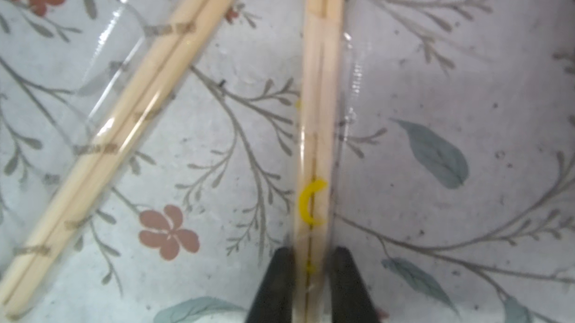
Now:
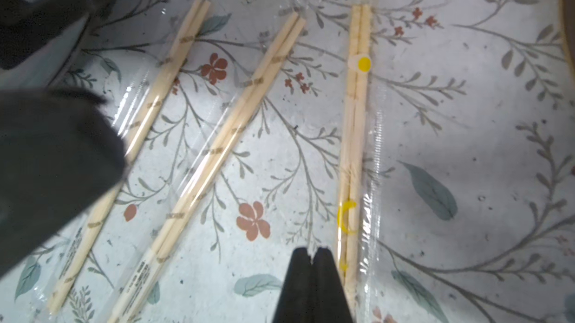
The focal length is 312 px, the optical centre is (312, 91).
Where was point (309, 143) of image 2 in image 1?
[248, 107]
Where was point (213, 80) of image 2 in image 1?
[39, 8]
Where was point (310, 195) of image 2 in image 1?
[259, 183]
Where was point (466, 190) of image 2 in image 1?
[482, 148]
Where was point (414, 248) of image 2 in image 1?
[412, 229]
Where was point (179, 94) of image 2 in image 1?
out of view
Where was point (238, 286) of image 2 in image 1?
[159, 319]
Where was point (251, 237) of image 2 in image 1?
[168, 255]
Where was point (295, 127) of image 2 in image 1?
[221, 84]
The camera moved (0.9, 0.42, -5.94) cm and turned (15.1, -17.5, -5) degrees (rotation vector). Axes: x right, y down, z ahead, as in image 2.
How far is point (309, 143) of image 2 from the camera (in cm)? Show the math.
Match in image 1: (248, 107)
Lens distortion: small
With the camera's turn undone = (248, 107) rotated by (-15.1, 17.5, 5) degrees = (339, 190)
Shift in y = 190 - 143 = 47 px
Pixels from centre = 190 - 91 = 99 px
Depth = (focal length · move down - pixels from centre · move ahead) / shift = (312 · 0.42 - 99 · (-5.94)) / 47 = (131.04 - (-588.06)) / 47 = 719.1 / 47 = 15.3 cm
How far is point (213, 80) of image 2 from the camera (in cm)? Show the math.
Match in image 1: (39, 8)
Lens distortion: small, but non-square pixels can throw off triangulation
Depth ≈ 16.4 cm
